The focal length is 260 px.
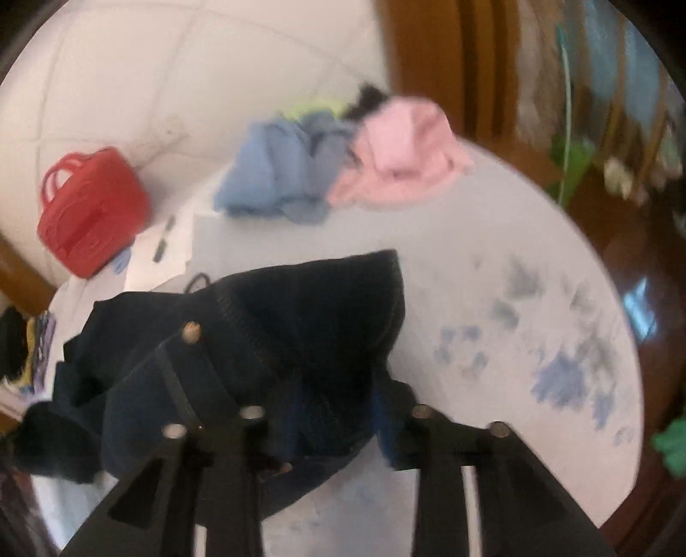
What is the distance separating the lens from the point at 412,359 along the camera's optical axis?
0.811 ft

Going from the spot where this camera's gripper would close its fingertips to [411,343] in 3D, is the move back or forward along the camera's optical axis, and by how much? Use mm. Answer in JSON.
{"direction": "forward", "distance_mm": 128}

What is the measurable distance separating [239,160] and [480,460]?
0.54 meters

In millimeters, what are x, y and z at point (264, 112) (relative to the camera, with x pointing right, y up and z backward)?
(-222, 552, -668)

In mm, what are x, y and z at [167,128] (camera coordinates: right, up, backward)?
(-506, 485, -564)

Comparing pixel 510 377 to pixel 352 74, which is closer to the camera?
pixel 510 377

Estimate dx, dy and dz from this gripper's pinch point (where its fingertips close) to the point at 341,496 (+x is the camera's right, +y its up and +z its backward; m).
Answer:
(0.004, -0.159, -0.063)

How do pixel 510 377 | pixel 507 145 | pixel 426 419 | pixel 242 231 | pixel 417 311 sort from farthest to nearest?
pixel 507 145
pixel 242 231
pixel 417 311
pixel 510 377
pixel 426 419

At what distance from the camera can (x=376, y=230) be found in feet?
1.19

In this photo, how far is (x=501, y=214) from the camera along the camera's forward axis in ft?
1.00

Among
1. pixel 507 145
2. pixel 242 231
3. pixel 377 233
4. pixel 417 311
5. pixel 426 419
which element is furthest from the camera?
pixel 507 145

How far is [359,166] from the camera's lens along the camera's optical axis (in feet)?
1.32

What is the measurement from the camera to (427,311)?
27.0 cm

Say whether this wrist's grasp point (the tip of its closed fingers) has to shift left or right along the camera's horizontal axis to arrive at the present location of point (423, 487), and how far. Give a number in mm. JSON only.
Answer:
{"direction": "right", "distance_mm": 21}

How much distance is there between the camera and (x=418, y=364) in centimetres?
24.3

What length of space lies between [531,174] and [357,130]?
680 mm

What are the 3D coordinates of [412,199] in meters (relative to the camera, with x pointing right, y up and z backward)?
(0.118, 0.136, -0.372)

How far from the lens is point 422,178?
0.38m

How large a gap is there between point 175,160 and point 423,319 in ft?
2.71

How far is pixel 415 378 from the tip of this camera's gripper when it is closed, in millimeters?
140

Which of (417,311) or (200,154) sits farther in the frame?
(200,154)

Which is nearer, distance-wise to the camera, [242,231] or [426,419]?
[426,419]

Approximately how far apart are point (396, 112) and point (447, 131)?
11.3cm

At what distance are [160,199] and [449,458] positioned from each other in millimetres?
950

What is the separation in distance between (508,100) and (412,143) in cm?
77.1

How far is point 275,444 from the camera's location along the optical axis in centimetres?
7.0

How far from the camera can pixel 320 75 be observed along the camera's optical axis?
2.100ft
